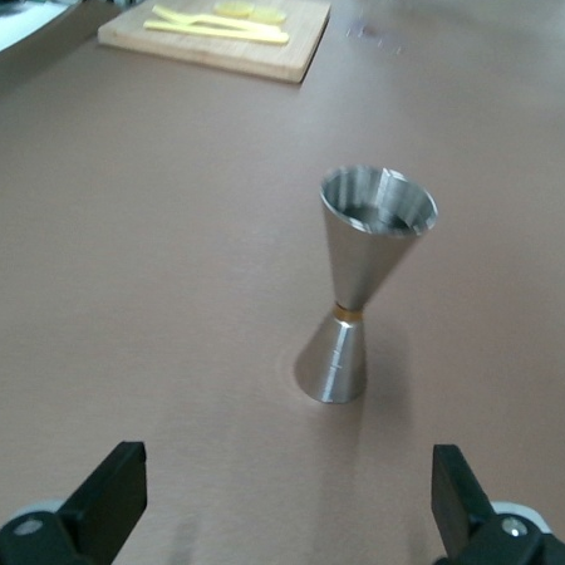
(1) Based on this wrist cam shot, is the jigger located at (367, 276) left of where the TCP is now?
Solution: No.
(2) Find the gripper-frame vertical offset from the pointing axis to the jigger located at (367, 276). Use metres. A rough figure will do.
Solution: up: 0.06
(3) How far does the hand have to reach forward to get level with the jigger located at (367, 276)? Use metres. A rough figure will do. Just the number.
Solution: 0.04
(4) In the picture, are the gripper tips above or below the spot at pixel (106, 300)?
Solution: Below.
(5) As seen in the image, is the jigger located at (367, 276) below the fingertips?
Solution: No.
